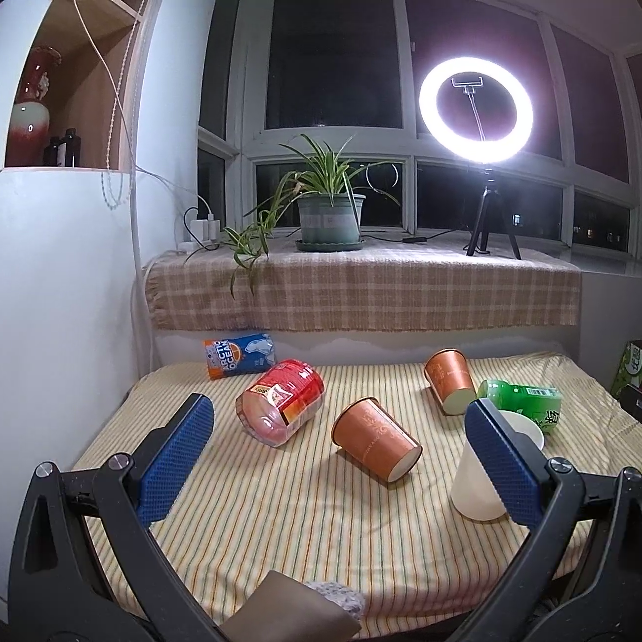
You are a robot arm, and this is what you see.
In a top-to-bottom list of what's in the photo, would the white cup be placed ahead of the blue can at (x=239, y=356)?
No.
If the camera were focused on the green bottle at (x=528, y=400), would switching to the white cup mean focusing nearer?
Yes.
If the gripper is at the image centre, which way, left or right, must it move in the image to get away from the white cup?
Left.
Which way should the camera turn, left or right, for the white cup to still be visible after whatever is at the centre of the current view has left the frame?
Right.
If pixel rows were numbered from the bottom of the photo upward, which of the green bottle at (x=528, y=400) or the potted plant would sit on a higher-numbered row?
The potted plant.
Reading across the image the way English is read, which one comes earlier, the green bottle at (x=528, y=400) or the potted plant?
The potted plant.
